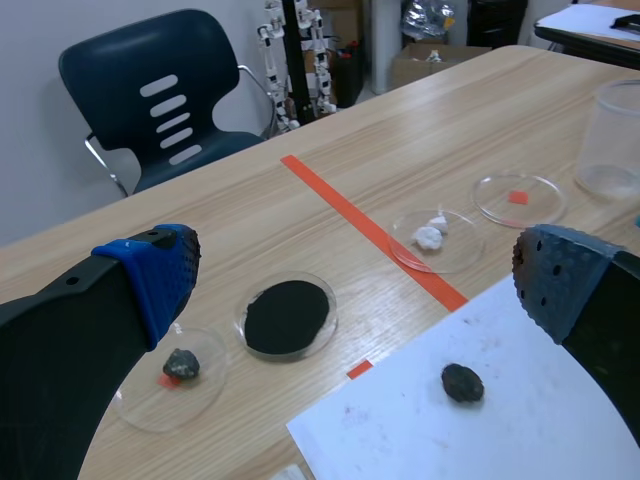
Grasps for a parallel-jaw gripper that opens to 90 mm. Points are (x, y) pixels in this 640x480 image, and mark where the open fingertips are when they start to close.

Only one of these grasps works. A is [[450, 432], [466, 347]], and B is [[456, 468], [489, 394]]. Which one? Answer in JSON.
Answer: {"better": "A", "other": "slips"}

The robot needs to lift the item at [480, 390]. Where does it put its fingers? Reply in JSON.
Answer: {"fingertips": [[453, 414], [468, 363]]}

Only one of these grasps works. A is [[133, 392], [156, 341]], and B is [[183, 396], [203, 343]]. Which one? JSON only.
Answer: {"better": "B", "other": "misses"}

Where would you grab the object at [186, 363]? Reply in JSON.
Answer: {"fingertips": [[176, 392], [192, 346]]}

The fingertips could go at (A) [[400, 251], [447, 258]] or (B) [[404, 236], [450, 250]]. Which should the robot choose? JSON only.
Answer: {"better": "B", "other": "slips"}

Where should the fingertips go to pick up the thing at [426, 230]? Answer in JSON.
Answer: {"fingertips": [[403, 241], [451, 244]]}

